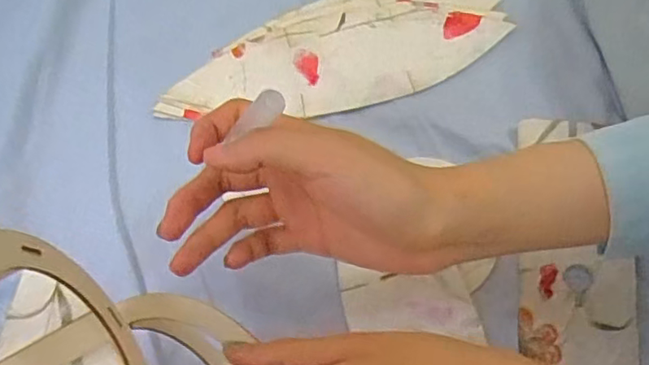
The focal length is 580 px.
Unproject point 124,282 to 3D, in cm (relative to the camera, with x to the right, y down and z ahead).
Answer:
(-14.0, 7.0, 41.9)

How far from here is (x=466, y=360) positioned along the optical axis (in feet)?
0.868

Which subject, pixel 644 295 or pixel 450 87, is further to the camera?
pixel 450 87

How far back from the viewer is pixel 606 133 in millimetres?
297

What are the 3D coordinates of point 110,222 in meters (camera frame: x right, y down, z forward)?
(-0.155, 0.029, 0.434)

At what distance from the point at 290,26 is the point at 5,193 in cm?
25.0

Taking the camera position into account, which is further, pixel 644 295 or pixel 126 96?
pixel 126 96

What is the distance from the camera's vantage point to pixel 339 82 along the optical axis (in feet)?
1.495

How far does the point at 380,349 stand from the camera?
10.62 inches

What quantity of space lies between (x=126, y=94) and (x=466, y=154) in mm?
269

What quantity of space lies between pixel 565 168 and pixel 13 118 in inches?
16.11

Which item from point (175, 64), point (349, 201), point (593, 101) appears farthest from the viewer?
point (175, 64)

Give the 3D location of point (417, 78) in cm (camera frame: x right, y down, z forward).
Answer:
(7.4, -8.2, 45.5)

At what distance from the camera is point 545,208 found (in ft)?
0.930

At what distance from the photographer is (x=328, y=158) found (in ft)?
0.877

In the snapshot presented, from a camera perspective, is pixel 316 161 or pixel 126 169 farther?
pixel 126 169

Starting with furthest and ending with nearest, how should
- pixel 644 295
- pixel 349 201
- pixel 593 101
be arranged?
pixel 593 101 → pixel 644 295 → pixel 349 201

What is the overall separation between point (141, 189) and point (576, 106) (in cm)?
33.7

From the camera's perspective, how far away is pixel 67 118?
1.513ft

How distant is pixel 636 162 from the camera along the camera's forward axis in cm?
28.1

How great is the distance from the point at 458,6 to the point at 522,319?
0.836ft

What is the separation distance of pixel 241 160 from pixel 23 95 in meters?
0.278

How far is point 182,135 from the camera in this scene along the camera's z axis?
1.501 feet
